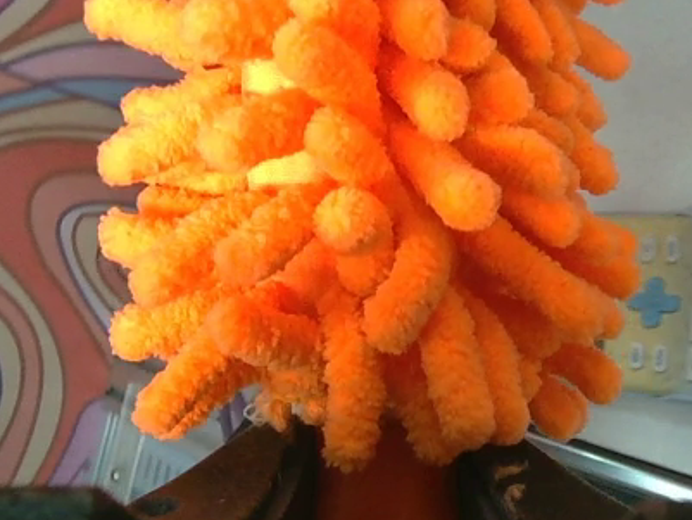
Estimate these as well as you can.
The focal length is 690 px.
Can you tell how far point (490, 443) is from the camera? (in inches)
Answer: 3.9 in or so.
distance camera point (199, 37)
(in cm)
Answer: Around 9.4 cm.
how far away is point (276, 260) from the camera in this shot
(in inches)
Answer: 3.6 in from the camera.
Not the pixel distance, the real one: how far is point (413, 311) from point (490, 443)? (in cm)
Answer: Roughly 2.5 cm in a straight line.
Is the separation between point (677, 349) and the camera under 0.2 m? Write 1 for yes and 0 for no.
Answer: 0
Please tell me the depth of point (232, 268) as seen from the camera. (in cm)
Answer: Depth: 9.2 cm.
